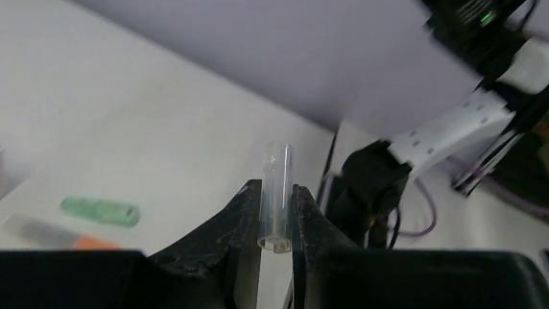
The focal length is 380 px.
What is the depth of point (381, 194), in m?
0.497
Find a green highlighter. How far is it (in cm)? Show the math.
Position in the image: (109, 212)
Edges: (61, 204), (139, 217)
Size in pixels = sqrt((139 - 61)^2 + (217 - 204)^2) = 79 px
Physical size ≈ 8.8 cm
Distance = focal length * physical size / size in pixels = 380 * 8.8 / 79 = 42.3 cm
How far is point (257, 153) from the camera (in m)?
0.660
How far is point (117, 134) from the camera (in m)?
0.559
